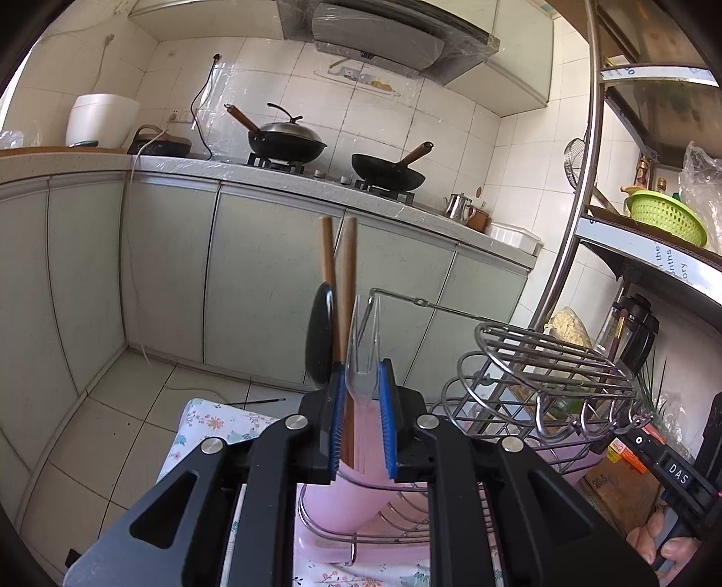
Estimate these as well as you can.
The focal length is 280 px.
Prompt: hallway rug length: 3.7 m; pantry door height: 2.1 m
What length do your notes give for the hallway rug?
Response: The hallway rug is listed as 3.7 m long.

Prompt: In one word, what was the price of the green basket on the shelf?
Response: Unknown

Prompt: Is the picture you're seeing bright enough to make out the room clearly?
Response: Yes, the room is evenly lit and most of it is easy to make out.

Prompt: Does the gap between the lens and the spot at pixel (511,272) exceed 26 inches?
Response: yes

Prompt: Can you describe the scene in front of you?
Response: I'm looking at a tiled kitchen with pale cabinets, a long counter and two dark pans on the stove under a range hood. Closer to me, my gripper is at a pink holder with utensils in it, next to a metal wire rack. Metal shelves stand on the right, and part of someone's hand shows at the right edge.

